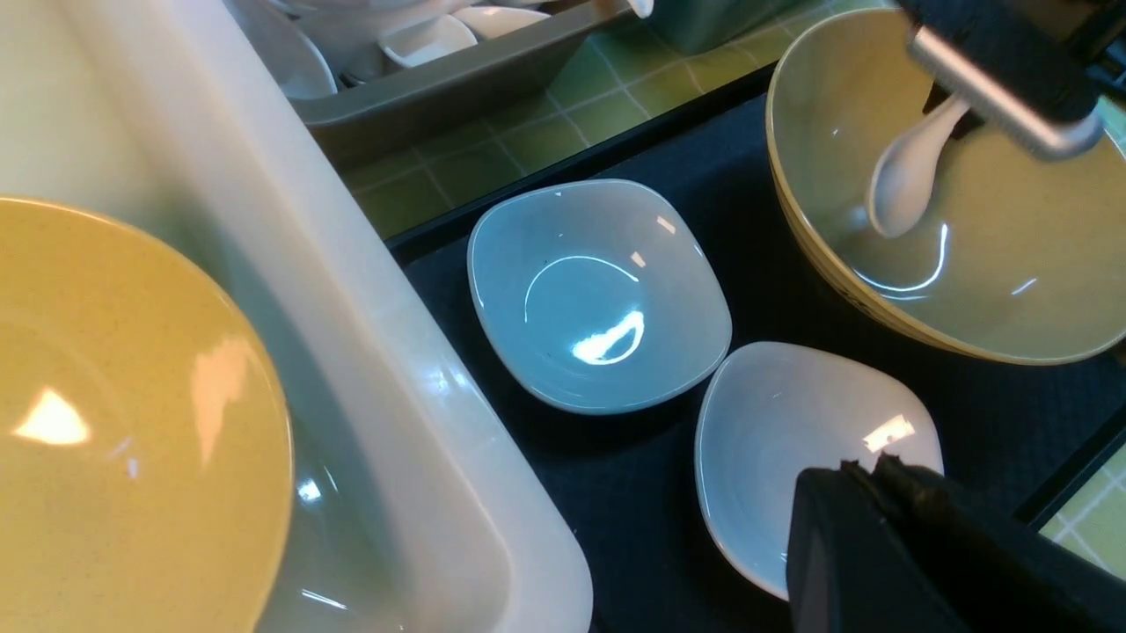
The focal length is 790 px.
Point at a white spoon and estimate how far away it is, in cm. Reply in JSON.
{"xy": [901, 187], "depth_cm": 42.4}
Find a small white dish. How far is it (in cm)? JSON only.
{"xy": [600, 304], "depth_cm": 42.6}
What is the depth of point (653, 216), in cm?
44.0
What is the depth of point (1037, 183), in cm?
45.1
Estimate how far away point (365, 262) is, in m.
0.26
